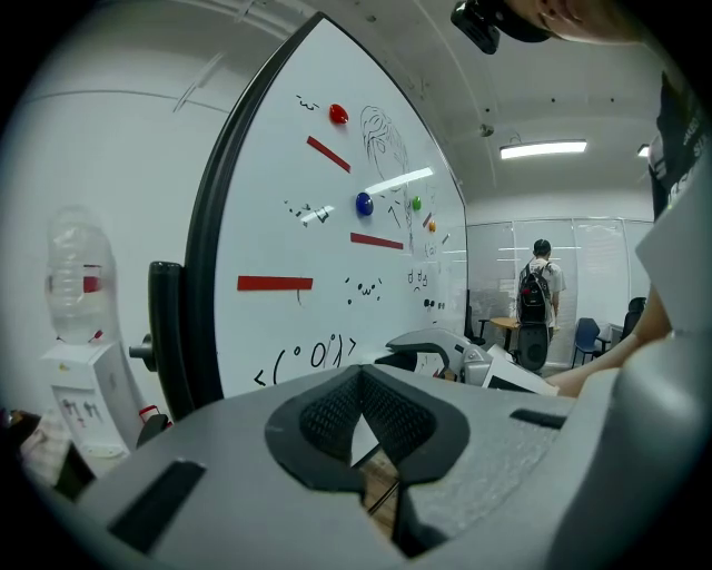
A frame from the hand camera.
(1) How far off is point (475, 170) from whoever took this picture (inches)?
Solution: ~86.8 in
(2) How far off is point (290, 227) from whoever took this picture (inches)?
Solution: ~5.3 in
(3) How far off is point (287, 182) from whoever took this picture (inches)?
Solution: ~5.1 in
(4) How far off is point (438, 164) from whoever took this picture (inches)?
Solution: ~20.4 in
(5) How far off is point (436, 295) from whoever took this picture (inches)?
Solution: ~17.4 in
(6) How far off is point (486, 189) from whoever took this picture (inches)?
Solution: ~94.6 in
